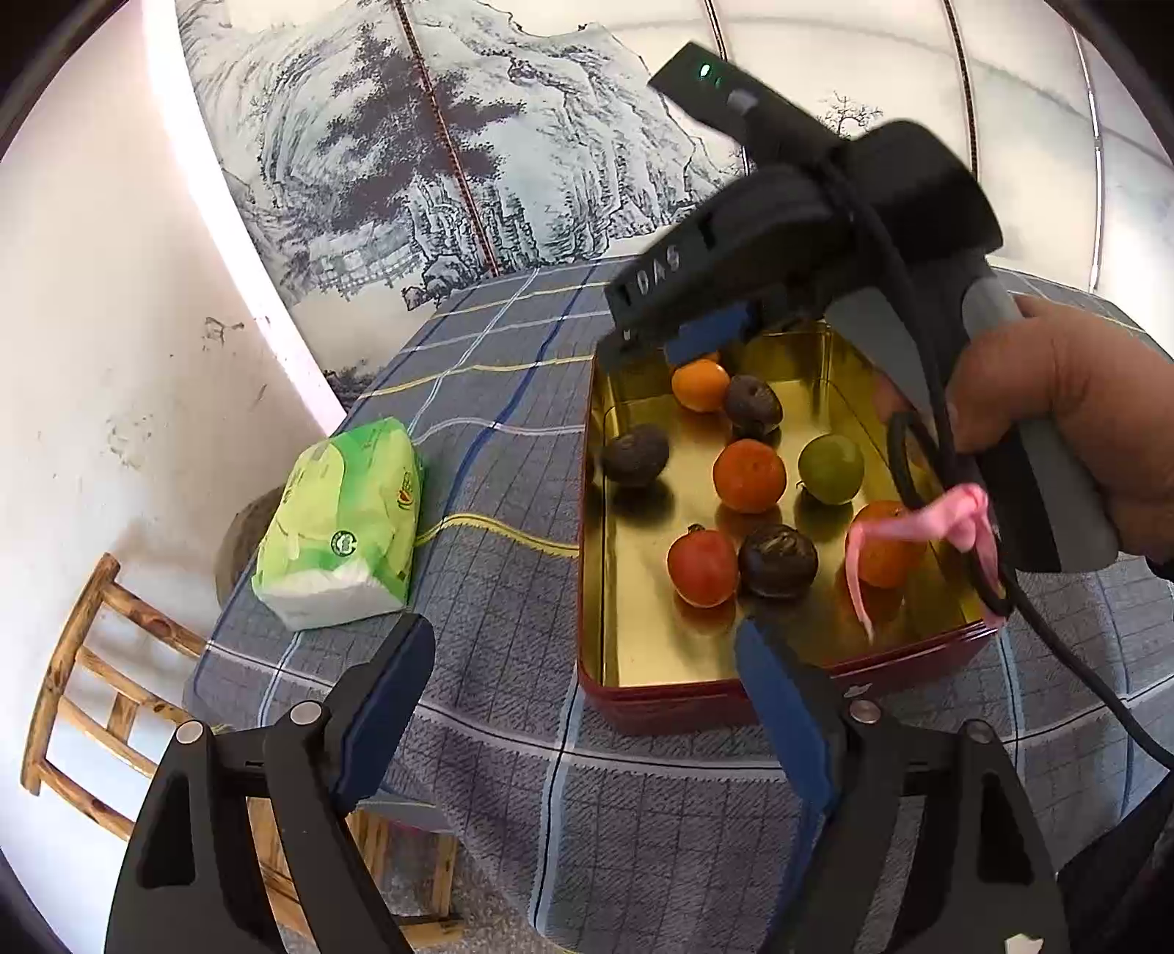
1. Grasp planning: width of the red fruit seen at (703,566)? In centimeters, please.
3.1 centimeters
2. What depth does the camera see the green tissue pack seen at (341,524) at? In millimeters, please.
231 millimeters
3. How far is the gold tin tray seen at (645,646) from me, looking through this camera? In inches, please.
7.7 inches
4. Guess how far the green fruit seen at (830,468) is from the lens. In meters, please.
0.205 meters
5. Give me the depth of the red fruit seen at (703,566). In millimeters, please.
187 millimeters
